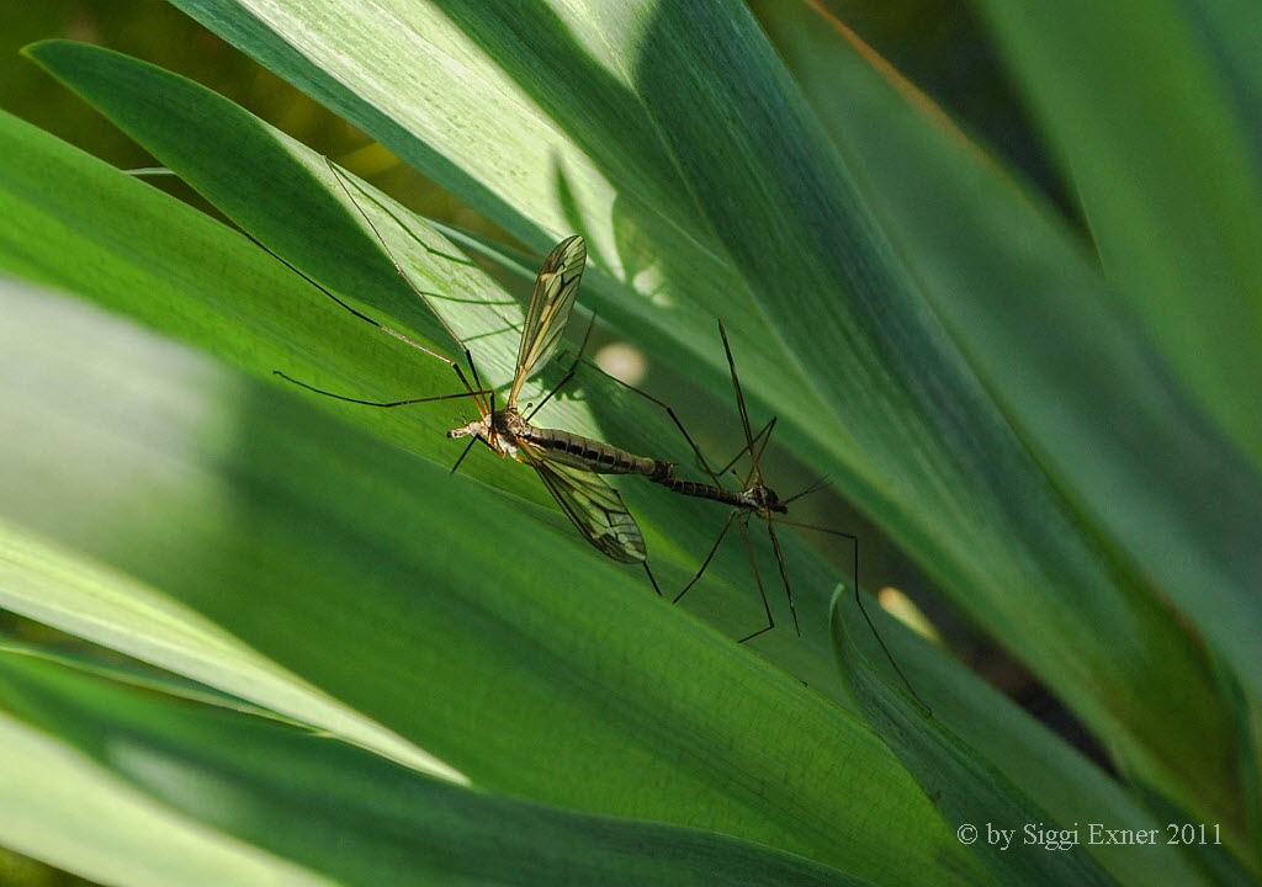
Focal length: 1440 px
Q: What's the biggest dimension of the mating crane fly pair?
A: 62 millimetres
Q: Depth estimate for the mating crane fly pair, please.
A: 125 millimetres
